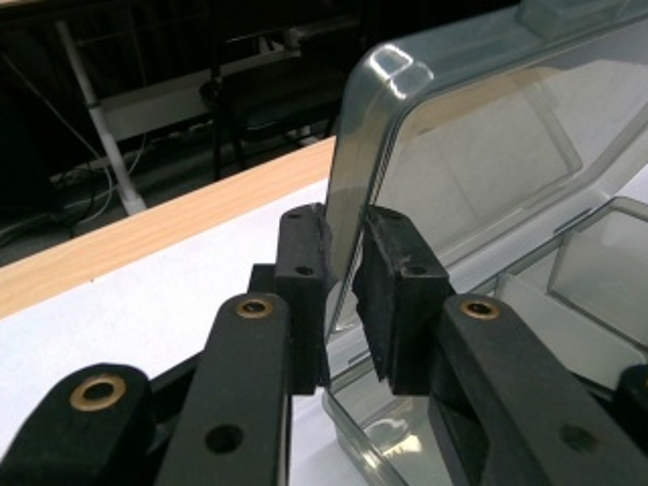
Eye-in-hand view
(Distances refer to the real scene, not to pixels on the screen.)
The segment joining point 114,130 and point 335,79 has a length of 0.78 metres.
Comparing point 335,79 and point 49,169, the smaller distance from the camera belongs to point 335,79.
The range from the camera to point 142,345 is 0.24 metres.
